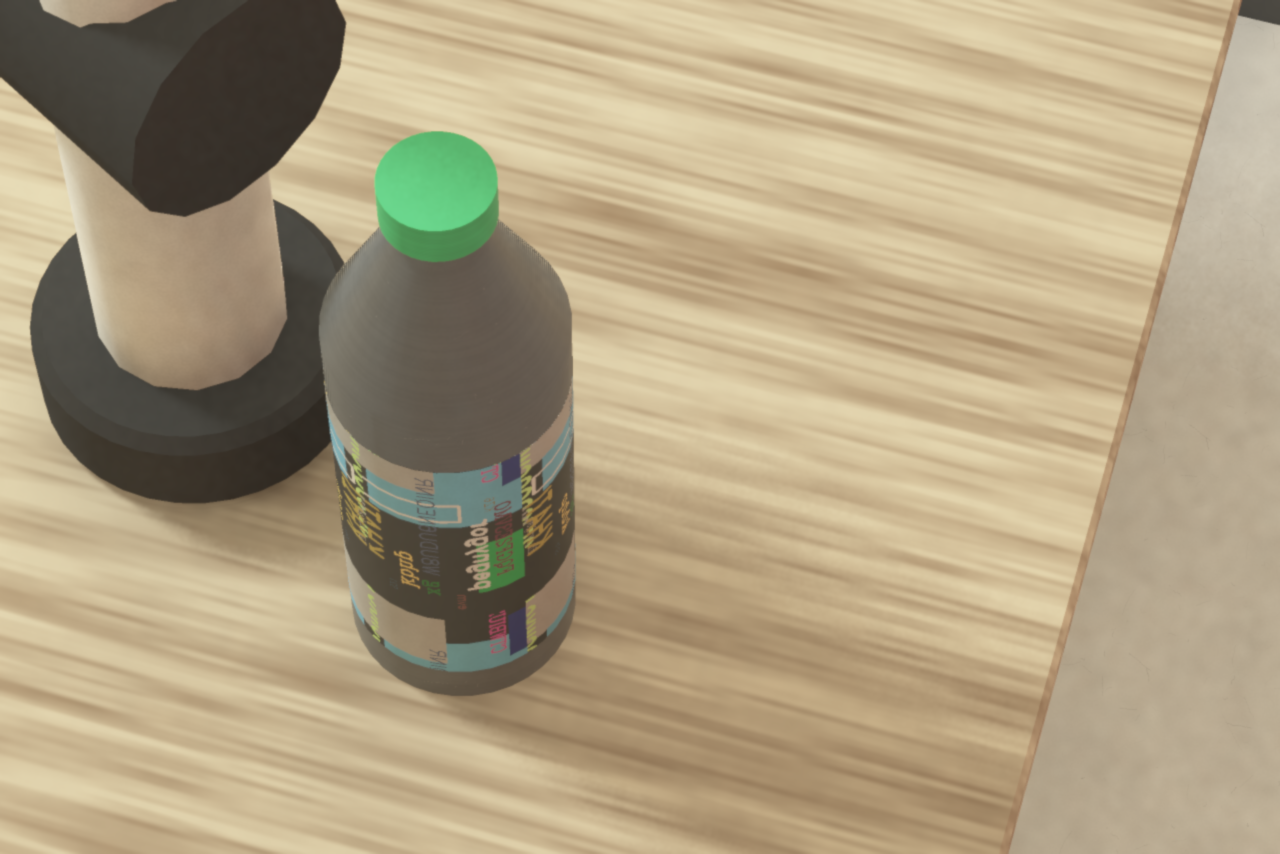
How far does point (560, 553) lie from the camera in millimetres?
998

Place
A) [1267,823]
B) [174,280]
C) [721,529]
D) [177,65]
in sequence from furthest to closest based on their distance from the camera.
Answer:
1. [1267,823]
2. [721,529]
3. [174,280]
4. [177,65]

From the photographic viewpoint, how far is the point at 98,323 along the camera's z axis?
3.431ft

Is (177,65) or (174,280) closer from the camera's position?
(177,65)

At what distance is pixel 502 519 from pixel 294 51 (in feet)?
0.44

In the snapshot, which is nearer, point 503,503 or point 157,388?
point 503,503

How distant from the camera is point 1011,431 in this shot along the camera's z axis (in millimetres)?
1081

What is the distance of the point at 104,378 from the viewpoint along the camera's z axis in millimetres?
1047

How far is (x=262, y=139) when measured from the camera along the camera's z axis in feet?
3.11

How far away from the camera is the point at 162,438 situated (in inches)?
40.84

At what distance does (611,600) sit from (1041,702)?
0.419ft

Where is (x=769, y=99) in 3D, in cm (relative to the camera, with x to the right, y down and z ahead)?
(4.1, -10.4, 114.7)

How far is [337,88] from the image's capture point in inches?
45.18

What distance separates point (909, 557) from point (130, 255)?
0.24 meters

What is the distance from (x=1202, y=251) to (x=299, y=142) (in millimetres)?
1042

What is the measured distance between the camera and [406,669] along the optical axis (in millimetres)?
1027

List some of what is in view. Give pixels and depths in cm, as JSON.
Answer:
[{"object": "bottle", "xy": [452, 428], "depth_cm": 91.0}]

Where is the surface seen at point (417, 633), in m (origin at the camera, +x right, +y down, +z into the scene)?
(-0.062, 0.058, 1.005)
